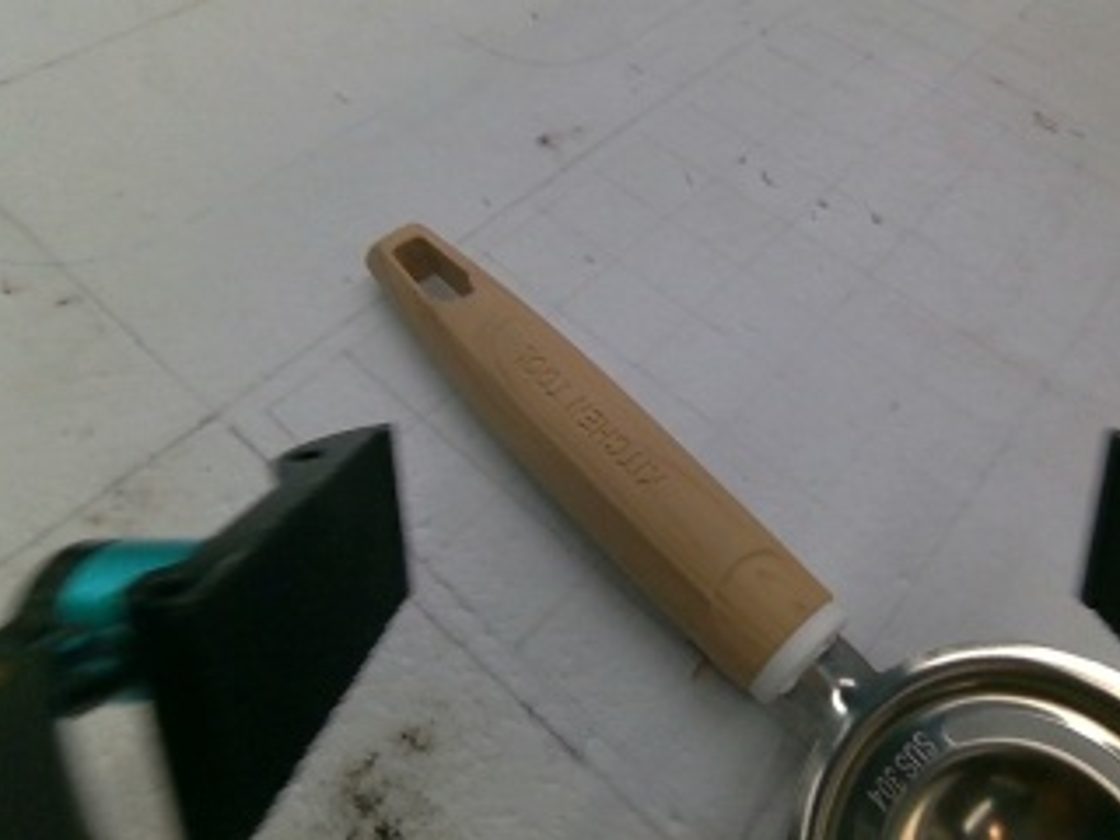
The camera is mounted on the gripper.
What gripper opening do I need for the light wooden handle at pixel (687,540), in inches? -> Looks like 0.8 inches.
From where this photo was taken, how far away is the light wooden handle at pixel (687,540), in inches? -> The depth is 4.9 inches.
